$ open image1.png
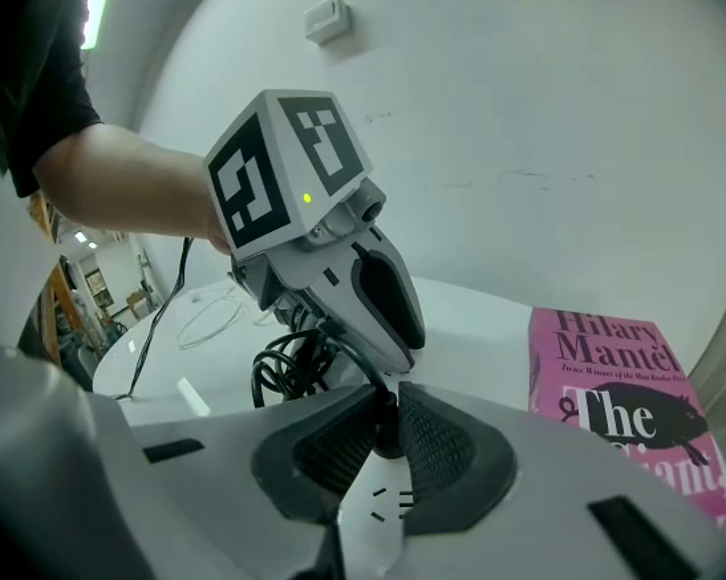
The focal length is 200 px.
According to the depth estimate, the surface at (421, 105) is 26.4 centimetres from the camera.
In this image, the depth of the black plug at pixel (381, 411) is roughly 10.7 centimetres.
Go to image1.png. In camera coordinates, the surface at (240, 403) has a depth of 19.3 centimetres.
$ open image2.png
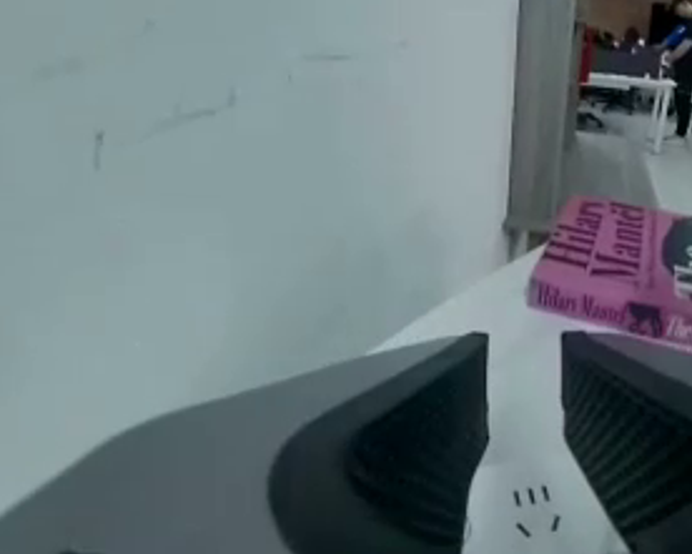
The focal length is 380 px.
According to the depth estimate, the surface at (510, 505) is 17.2 centimetres from the camera.
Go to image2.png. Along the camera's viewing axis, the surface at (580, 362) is 9.2 centimetres out.
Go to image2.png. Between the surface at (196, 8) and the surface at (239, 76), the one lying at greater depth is the surface at (239, 76).
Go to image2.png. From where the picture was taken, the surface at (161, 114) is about 18.8 centimetres away.
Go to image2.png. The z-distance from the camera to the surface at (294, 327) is 32.7 centimetres.
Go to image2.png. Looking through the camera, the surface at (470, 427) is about 11.1 centimetres away.
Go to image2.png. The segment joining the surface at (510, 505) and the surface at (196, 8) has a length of 29.0 centimetres.
